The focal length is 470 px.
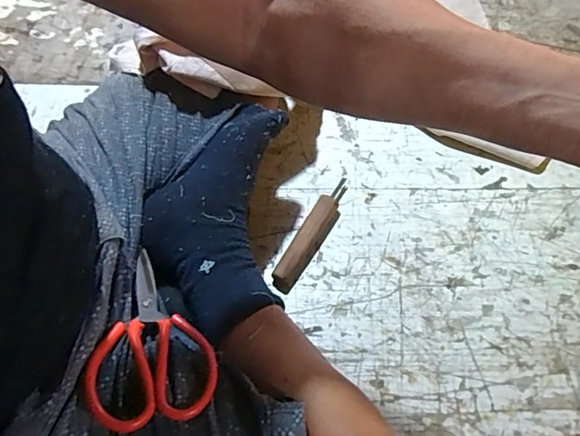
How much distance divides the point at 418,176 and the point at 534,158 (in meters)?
0.179

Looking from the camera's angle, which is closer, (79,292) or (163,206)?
(79,292)

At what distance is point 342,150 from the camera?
72.9 centimetres

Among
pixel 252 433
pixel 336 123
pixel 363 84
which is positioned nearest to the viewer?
pixel 363 84

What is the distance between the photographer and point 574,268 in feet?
2.024

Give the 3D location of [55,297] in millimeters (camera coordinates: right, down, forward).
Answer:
(-176, 60, 360)

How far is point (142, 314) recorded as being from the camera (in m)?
0.450

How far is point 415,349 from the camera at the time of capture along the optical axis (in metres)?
0.562

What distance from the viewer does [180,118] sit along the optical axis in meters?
0.570

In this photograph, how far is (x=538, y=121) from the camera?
0.928ft

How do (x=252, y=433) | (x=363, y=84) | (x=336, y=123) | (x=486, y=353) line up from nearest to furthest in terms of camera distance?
(x=363, y=84), (x=252, y=433), (x=486, y=353), (x=336, y=123)

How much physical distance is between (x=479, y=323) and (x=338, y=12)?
1.443 feet

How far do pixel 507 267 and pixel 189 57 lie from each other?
48.9 cm

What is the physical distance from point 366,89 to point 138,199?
0.300 meters

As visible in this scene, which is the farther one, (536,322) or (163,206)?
(536,322)

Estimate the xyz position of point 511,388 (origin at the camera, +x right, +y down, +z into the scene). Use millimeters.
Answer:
(263, 202, 536)

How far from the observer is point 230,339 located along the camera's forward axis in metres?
0.447

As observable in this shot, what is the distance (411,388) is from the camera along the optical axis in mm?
537

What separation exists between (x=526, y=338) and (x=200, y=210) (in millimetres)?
428

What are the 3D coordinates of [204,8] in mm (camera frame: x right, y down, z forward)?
(-53, -130, 298)

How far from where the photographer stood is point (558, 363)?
1.808 ft

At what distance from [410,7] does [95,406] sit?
37.6 centimetres

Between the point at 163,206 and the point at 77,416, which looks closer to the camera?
the point at 77,416
